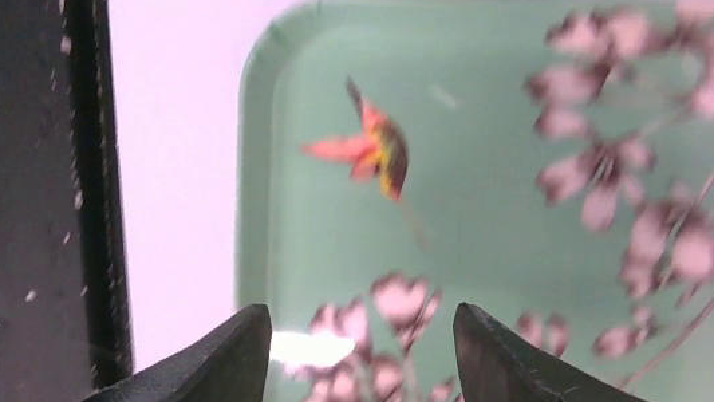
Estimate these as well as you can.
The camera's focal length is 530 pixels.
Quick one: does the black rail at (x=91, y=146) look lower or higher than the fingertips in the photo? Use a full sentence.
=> In the photo, the black rail at (x=91, y=146) appears higher than the fingertips.
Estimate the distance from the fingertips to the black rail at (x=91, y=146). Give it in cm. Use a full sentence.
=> Measured at the fingertips, my distance to the black rail at (x=91, y=146) is 19.3 centimeters.
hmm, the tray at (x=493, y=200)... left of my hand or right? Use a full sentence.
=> Compared with the jaws, the tray at (x=493, y=200) is off to the right.
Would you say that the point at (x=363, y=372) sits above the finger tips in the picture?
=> No.
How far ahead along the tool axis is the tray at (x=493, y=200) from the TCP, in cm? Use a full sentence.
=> Depth-wise, along the approach, the tray at (x=493, y=200) lies in front of the fingers by 9.0 centimeters.
